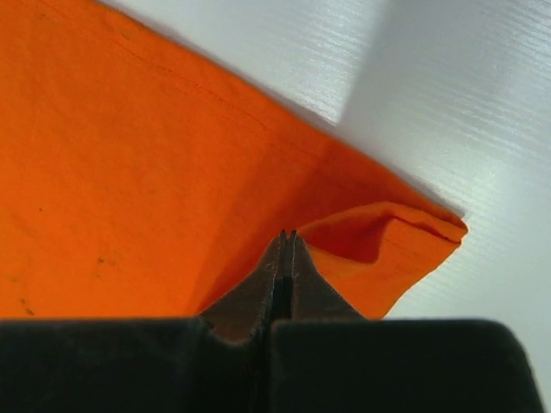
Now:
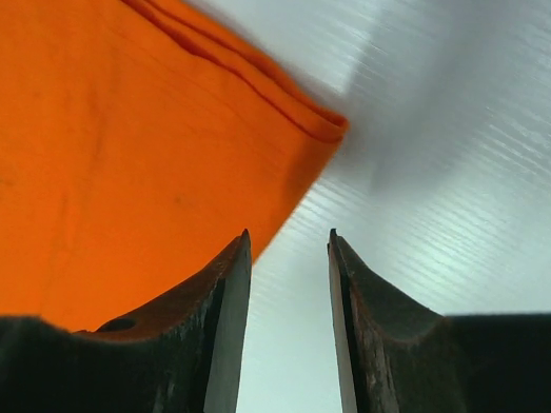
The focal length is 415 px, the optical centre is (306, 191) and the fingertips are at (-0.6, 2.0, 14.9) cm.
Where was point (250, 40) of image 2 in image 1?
[366, 152]
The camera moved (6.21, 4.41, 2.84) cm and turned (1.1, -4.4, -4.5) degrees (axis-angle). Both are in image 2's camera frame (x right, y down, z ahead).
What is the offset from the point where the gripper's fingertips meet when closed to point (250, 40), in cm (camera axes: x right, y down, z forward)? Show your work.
In image 1: (366, 152)
Lens distortion: small
Corrected for the turn = (366, 152) rotated by (-1.1, 4.4, 4.5) degrees = (401, 166)
Shift in x = 401 - 250 = 151 px
Pixels from centre = 401 - 306 = 95 px
Depth = (focal length * move right - pixels from centre * move ahead) / shift = (415 * 6.21 - 95 * 2.84) / 151 = (2577.15 - 269.8) / 151 = 2307.35 / 151 = 15.3 cm
Right of the camera = (x - centre x) * depth / focal length = (250 - 306) * 15.3 / 415 = -2.1 cm
Down from the camera = (y - centre y) * depth / focal length = (40 - 191) * 15.3 / 415 = -5.6 cm
Offset = (right, down, depth) - fingertips = (-2.1, -5.6, 15.3) - (-0.6, 2.0, 14.9) = (-1.5, -7.6, 0.4) cm
Between the fingers? no
